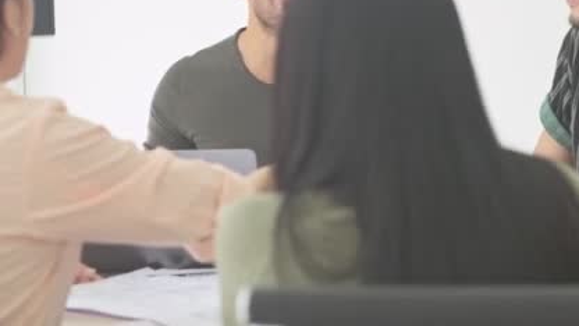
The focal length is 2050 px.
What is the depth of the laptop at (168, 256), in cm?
260.5
